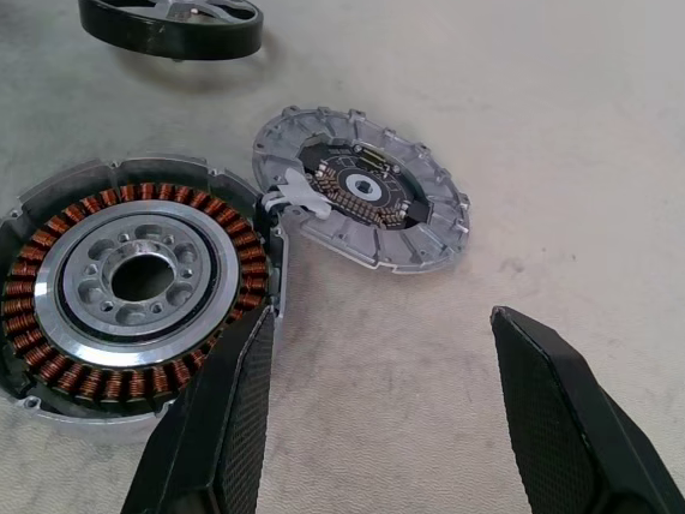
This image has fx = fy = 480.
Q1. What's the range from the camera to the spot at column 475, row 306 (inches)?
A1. 7.1in.

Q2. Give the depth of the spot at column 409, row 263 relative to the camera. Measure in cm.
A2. 16.1cm.

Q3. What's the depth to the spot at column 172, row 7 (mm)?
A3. 217mm.

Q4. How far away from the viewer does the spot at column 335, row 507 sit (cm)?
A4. 13.1cm.

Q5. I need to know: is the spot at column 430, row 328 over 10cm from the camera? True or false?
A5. True.

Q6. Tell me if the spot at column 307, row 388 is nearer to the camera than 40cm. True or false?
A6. True.

